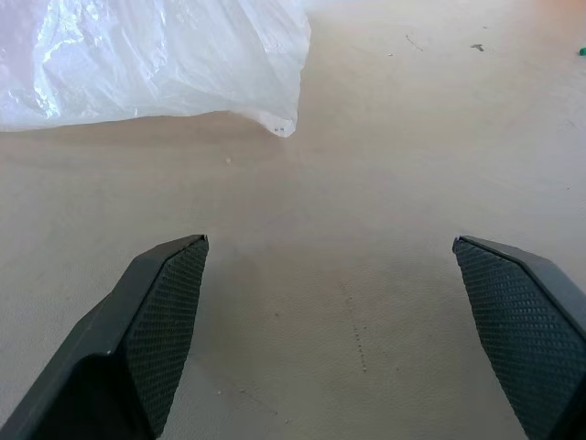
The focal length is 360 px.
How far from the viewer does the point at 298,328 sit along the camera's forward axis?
3.83 inches

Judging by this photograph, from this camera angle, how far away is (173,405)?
8.3 cm

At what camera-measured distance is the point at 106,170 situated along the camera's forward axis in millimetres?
128

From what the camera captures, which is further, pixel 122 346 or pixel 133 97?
pixel 133 97

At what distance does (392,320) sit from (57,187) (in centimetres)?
11.7

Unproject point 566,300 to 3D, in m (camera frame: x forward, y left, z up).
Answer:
(0.065, -0.049, -0.014)

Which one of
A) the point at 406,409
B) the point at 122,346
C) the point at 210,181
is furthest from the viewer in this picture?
the point at 210,181

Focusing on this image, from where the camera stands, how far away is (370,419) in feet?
0.28

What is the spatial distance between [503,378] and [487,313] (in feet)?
0.05

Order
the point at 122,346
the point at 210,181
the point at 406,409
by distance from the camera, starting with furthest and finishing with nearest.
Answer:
1. the point at 210,181
2. the point at 406,409
3. the point at 122,346

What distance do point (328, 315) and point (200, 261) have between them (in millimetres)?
37

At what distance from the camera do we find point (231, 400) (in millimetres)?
85

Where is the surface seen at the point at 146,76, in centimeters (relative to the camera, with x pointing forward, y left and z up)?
(11.4, 4.6, 4.6)

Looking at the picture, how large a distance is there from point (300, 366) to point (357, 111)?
0.11 metres

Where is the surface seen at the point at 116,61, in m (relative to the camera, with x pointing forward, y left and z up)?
(0.112, 0.055, 0.050)

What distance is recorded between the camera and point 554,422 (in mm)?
64

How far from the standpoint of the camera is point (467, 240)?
97mm

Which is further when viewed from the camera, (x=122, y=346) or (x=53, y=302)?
(x=53, y=302)

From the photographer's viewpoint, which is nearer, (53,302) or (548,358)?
(548,358)

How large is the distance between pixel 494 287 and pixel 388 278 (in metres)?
0.03

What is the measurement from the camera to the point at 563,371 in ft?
0.20

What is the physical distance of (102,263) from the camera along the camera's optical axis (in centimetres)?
10.8

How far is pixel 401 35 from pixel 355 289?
0.547 feet
